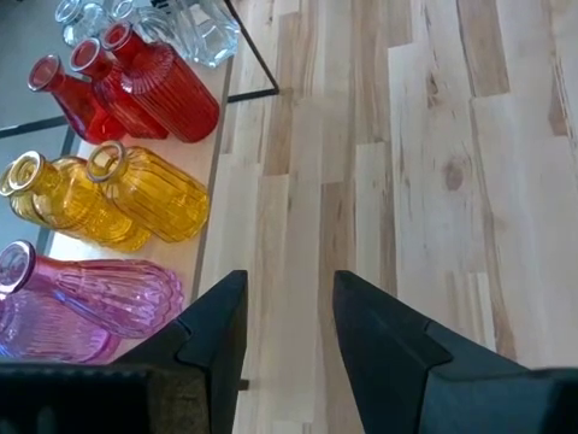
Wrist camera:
For the red vase located at x=163, y=83, the width is 5.5 centimetres.
A grasp on the yellow vase located at x=159, y=197 requires a jaw opening of about 5.3 centimetres.
The distance from the camera to the yellow vase located at x=159, y=197 is 31.7 centimetres.
End to end, the red vase located at x=163, y=83 spans about 13.0 centimetres.
